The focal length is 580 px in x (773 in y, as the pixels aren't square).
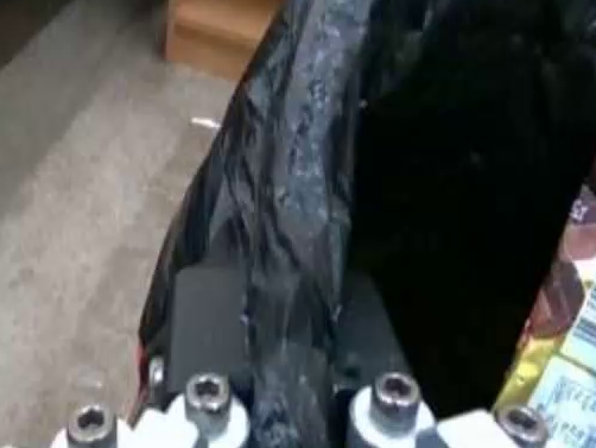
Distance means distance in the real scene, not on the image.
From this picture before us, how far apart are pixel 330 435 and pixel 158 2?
3.714ft

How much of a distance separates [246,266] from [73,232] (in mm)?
608

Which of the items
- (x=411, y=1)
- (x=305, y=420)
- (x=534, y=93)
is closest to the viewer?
(x=305, y=420)

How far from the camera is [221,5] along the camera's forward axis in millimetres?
1001

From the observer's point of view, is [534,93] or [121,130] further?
[121,130]

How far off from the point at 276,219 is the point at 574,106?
0.14 metres

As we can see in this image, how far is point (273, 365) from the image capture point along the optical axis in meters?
0.09

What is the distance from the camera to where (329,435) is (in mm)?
88

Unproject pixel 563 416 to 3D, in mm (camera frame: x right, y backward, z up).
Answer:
(94, -223, -52)

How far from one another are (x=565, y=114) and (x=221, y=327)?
0.479ft

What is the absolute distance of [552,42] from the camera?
18.5cm

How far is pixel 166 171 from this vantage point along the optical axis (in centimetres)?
77.1

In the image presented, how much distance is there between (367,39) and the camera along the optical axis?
0.397 feet

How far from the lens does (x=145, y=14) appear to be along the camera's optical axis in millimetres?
1076

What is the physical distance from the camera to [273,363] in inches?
3.58

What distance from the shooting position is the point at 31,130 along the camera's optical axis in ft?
2.54

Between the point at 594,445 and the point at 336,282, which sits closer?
the point at 336,282

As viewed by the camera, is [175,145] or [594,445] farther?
[175,145]

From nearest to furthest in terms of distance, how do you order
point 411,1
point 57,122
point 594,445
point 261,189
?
point 261,189
point 411,1
point 594,445
point 57,122

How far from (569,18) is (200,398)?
0.14 meters

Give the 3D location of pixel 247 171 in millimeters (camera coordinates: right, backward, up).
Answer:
(-11, -121, 8)

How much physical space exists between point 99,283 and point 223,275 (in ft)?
1.79

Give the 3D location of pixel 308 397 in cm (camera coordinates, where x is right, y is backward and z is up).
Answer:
(0.1, -8.8, -2.0)
